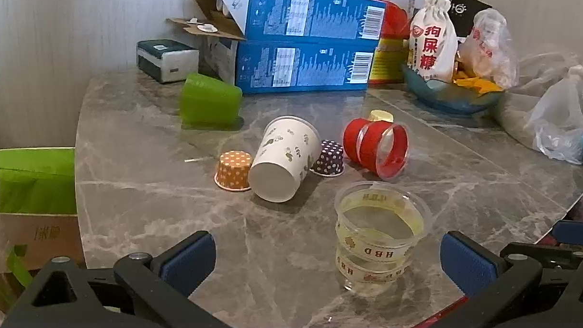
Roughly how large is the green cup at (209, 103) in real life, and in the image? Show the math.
True size ≈ 7.3 cm
Edges: (205, 126), (214, 78)
Size in pixels = √((214 - 205)² + (126 - 78)²) = 49 px
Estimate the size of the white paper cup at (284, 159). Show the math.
True size ≈ 10.2 cm
Edges: (269, 201), (300, 119)
Size in pixels = √((300 - 269)² + (201 - 119)²) = 88 px
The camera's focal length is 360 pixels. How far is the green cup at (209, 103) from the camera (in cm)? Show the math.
Depth = focal length × true size / size in pixels = 360 × 7.3 / 49 = 53.6 cm
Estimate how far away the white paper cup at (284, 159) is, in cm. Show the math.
Depth = focal length × true size / size in pixels = 360 × 10.2 / 88 = 41.7 cm
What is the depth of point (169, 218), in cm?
33.2
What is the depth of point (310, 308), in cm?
26.8
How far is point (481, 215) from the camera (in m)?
0.425
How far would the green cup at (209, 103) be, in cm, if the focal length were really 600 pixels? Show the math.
Depth = focal length × true size / size in pixels = 600 × 7.3 / 49 = 89.4 cm
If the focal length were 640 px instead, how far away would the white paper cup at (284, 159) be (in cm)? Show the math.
Depth = focal length × true size / size in pixels = 640 × 10.2 / 88 = 74.2 cm
